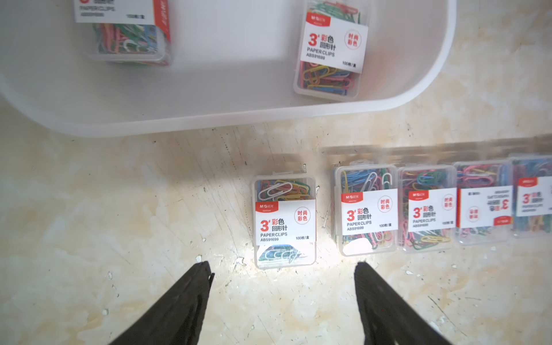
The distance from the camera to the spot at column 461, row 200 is 161 mm.
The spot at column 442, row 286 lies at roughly 195 mm from the camera.
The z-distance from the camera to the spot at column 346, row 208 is 152 mm.
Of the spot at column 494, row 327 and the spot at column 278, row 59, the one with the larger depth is the spot at column 494, row 327.
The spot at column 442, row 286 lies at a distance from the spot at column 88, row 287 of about 329 mm.
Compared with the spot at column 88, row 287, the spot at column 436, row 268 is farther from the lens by 30 mm.
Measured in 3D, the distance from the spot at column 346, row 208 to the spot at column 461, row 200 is 99 mm.
